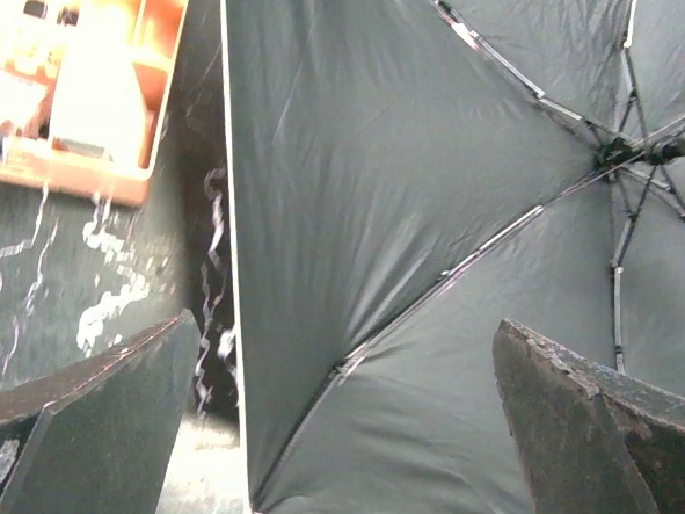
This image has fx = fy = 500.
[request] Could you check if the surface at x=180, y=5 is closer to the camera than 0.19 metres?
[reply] no
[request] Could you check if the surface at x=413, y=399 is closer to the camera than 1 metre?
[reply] yes
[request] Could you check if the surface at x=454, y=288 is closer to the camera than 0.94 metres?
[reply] yes
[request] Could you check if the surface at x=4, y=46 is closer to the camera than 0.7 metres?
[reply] yes
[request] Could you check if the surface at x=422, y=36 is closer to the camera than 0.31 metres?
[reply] no
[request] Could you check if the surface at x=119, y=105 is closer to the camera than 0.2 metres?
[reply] no
